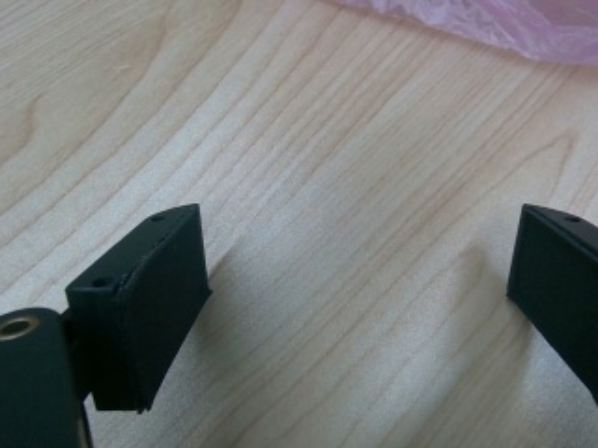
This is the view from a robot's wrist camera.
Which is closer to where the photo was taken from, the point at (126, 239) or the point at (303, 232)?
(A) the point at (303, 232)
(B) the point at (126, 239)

(B)

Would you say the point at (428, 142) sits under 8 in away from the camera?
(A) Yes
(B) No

(A)

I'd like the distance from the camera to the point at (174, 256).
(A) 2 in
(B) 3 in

(B)

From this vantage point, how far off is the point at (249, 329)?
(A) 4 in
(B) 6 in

(A)

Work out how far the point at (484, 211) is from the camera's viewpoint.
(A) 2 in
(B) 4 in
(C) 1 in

(B)

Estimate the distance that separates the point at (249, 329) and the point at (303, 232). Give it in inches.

1 in.

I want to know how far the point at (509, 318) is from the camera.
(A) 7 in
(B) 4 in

(B)

